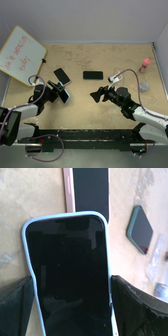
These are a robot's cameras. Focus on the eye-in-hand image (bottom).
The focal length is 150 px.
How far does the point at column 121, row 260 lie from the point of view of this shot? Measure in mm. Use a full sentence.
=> The z-distance from the camera to the point at column 121, row 260 is 306 millimeters.
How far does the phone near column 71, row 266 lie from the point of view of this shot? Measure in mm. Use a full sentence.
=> The z-distance from the camera to the phone near column 71, row 266 is 140 millimeters.
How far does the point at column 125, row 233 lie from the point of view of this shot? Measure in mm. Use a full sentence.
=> The z-distance from the camera to the point at column 125, row 233 is 297 millimeters.
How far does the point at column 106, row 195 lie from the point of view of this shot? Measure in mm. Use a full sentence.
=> The z-distance from the camera to the point at column 106, row 195 is 204 millimeters.
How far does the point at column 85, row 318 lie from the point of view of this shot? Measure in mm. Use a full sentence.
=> The z-distance from the camera to the point at column 85, row 318 is 150 millimeters.
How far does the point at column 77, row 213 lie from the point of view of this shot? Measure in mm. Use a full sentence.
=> The z-distance from the camera to the point at column 77, row 213 is 133 millimeters.
